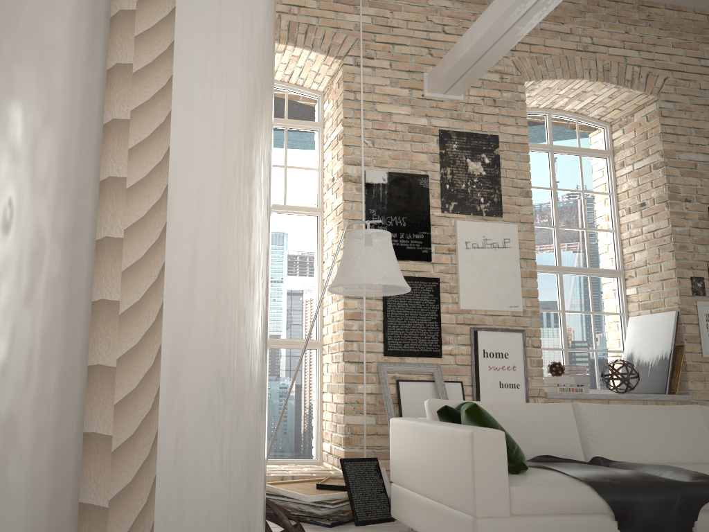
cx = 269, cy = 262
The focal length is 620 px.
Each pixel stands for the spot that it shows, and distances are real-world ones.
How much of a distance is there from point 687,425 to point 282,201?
11.9 feet

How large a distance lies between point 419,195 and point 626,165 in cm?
268

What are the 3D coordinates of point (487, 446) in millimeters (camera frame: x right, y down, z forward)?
(1025, 862, 2898)

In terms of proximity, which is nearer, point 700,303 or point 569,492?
point 569,492

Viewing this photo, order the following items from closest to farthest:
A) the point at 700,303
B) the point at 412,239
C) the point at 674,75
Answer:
1. the point at 412,239
2. the point at 700,303
3. the point at 674,75

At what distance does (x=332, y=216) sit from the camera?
559 cm

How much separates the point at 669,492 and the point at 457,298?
96.7 inches

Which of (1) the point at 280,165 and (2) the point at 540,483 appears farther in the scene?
(1) the point at 280,165

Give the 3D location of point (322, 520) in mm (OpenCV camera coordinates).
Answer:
(333, 1620, 3881)

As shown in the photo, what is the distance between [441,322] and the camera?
5234 mm

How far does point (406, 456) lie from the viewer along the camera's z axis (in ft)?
11.9

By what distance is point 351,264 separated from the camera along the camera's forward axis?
3272 mm

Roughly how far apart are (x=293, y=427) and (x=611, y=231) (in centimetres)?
397

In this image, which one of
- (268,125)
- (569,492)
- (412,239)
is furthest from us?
(412,239)

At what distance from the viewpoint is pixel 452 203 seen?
215 inches

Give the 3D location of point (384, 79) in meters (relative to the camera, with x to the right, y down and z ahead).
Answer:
(1.04, -1.66, 5.57)

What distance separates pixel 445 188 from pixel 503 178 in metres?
0.60

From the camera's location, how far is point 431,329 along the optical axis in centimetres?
518

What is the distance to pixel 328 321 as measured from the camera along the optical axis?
5.53m

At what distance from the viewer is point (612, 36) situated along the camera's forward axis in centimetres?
613

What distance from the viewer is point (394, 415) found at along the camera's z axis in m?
4.81

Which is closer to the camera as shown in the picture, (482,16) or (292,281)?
(482,16)

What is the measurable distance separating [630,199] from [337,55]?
3439 mm
